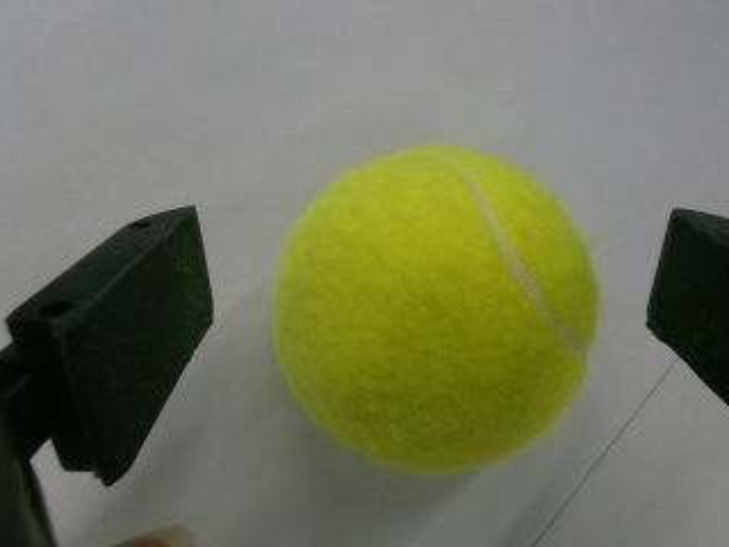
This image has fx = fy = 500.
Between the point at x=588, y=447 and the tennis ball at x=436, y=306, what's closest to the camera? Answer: tennis ball at x=436, y=306
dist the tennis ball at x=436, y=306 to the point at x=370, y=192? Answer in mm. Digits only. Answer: 23
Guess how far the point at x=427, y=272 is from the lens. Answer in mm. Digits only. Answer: 74
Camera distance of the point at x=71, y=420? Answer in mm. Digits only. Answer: 65
